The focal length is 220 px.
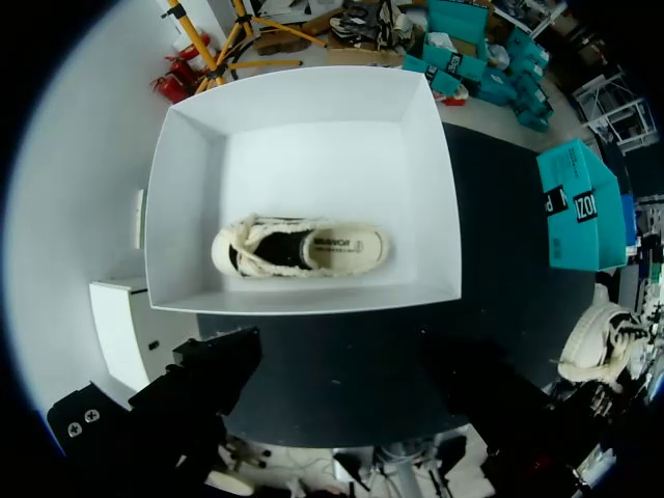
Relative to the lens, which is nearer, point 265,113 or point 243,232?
point 243,232

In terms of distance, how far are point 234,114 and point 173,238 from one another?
8.64 inches

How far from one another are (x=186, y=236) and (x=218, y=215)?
7.1 cm

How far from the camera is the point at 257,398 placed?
1.130ft

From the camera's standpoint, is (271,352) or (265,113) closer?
(265,113)

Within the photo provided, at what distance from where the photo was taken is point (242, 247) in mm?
261

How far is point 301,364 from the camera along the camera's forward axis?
0.344m

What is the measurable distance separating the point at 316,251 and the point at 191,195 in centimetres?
23.6

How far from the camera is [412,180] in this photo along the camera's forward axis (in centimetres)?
32.6

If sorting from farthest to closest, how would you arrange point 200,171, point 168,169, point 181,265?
point 200,171 → point 181,265 → point 168,169

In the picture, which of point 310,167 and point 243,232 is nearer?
point 243,232

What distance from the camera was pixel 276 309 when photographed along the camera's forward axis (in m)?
0.213

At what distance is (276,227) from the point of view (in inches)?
10.25

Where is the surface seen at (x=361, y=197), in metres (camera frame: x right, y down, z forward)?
(0.037, -0.092, 0.340)

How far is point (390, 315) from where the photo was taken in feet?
1.134

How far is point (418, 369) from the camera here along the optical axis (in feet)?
1.138

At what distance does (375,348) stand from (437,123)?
0.347 m

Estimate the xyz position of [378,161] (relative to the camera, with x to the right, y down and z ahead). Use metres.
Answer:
(0.066, -0.157, 0.340)

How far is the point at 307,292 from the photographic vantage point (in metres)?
0.316

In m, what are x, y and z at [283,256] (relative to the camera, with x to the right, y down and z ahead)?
(-0.070, 0.002, 0.277)

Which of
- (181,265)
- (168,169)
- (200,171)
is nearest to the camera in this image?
(168,169)

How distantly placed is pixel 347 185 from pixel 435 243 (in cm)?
16.6

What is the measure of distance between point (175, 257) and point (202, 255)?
7.5cm
